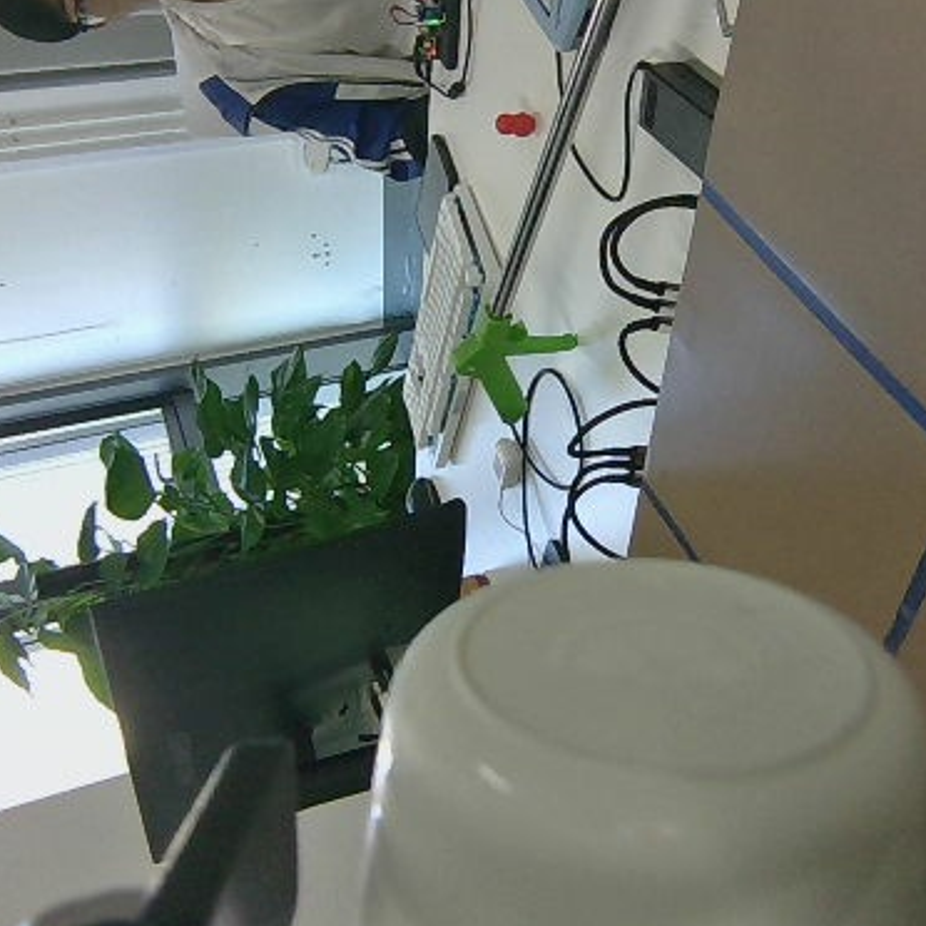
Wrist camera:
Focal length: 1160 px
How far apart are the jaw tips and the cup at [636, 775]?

2.4 in

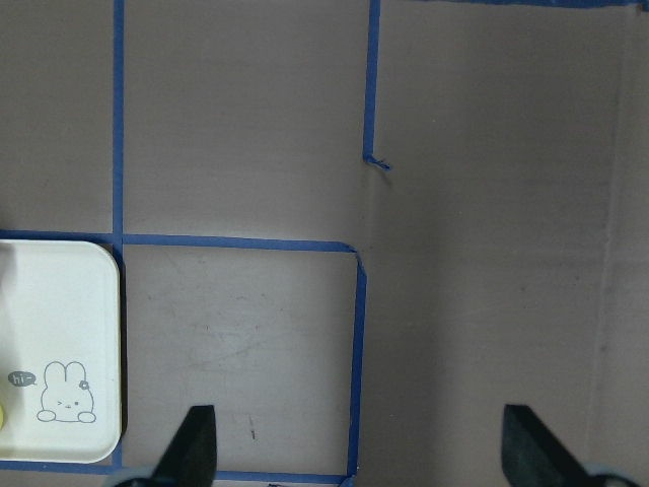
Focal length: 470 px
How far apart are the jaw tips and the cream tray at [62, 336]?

16.3 in

